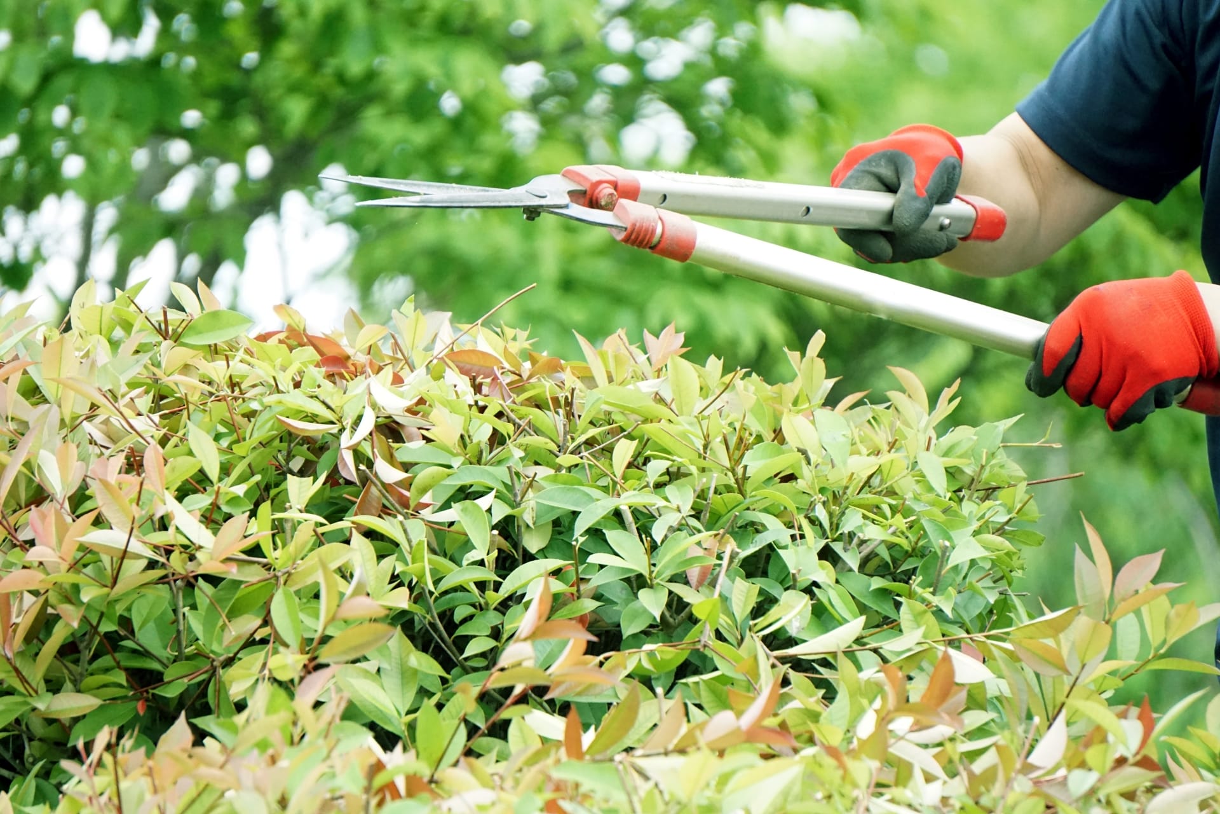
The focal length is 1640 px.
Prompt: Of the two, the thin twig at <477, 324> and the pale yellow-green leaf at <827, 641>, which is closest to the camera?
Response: pale yellow-green leaf

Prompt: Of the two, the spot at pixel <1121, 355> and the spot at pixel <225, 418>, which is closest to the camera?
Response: spot at pixel <225, 418>

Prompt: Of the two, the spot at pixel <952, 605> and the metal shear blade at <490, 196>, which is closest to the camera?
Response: spot at pixel <952, 605>

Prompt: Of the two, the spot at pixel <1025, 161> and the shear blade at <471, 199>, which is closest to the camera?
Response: shear blade at <471, 199>

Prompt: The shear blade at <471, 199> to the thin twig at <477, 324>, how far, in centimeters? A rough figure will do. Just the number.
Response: 10

